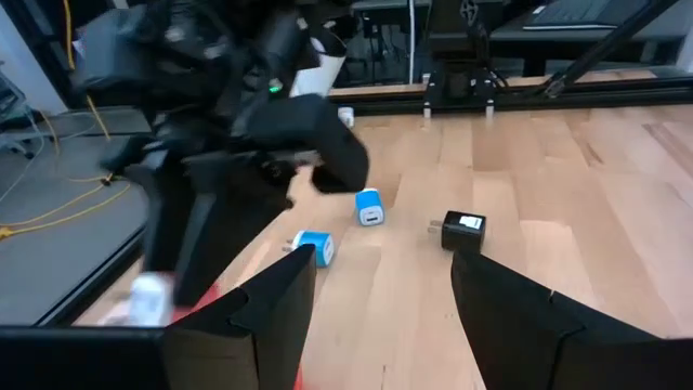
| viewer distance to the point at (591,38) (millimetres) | 703 |
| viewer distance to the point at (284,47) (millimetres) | 218 |
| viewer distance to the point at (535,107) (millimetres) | 604 |
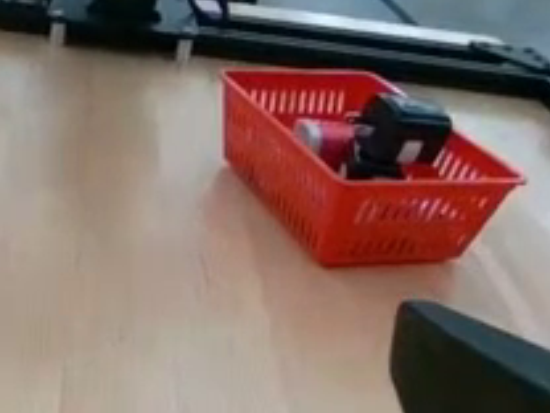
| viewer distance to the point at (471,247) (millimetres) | 529 |
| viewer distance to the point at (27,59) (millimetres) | 645 |
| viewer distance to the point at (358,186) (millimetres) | 448 |
